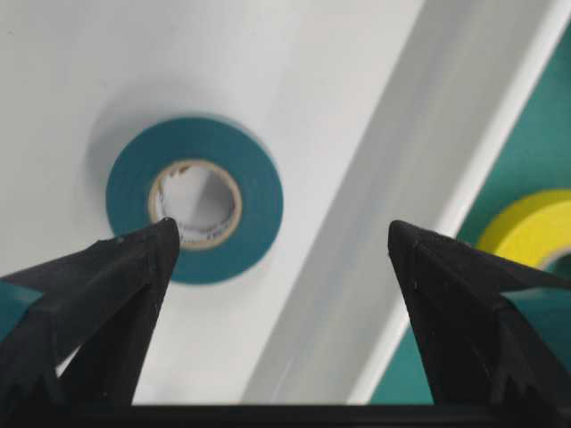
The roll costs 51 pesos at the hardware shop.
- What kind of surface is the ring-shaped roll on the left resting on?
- A smooth white surface
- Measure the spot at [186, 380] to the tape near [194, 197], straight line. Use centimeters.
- 8.9 centimetres or so.
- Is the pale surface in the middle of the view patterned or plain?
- Plain, with no pattern
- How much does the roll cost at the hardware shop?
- 51 pesos
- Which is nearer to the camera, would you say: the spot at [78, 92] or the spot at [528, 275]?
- The nearer one is the spot at [528, 275].
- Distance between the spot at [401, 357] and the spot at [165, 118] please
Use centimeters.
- 14.9 centimetres
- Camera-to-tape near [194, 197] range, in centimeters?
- About 24.1 centimetres.
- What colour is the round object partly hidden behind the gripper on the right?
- It is yellow.
